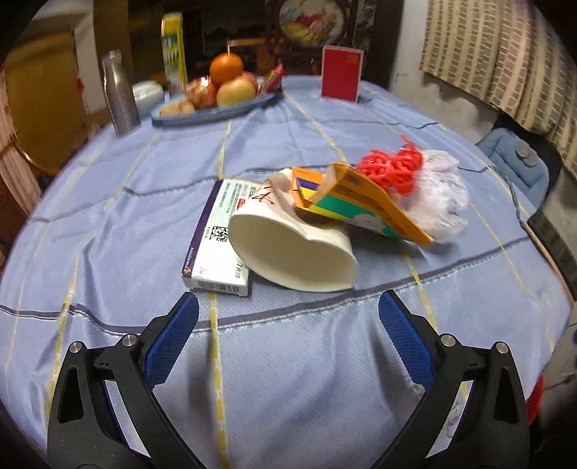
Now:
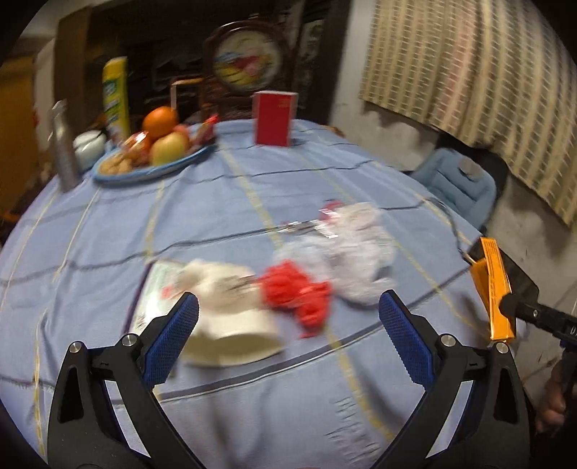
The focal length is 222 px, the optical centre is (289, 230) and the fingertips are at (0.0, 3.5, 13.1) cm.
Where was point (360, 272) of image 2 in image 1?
[436, 206]
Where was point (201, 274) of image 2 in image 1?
[288, 179]
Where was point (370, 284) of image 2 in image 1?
[446, 217]
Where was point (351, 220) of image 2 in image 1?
[428, 161]
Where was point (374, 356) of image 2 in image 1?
[450, 296]
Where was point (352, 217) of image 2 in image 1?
[429, 159]
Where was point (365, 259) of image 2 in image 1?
[441, 196]
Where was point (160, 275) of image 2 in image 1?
[234, 189]
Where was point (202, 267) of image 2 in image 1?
[290, 172]
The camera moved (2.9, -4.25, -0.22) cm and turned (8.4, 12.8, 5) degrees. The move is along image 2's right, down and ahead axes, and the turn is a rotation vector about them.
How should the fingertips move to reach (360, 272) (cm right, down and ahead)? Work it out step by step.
Same point in image 1: (436, 206)
Lens distortion: too large to triangulate
Depth ≈ 18.9 cm
Right of the camera ≈ 6.3 cm
Down from the camera ≈ 3.7 cm
Offset = (right, down, depth) - fingertips = (6.3, 3.7, 18.9) - (0.0, 3.5, 13.1) = (6.3, 0.2, 5.8) cm
If I closed now, would that point be between the fingertips? no
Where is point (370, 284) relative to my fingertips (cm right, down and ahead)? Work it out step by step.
Same point in image 1: (446, 217)
Lens distortion: too large to triangulate
Depth ≈ 18.7 cm
Right of the camera ≈ 7.4 cm
Down from the camera ≈ 4.8 cm
Offset = (right, down, depth) - fingertips = (7.4, 4.8, 18.7) - (0.0, 3.5, 13.1) = (7.4, 1.3, 5.6) cm
If I closed now, would that point be between the fingertips? no
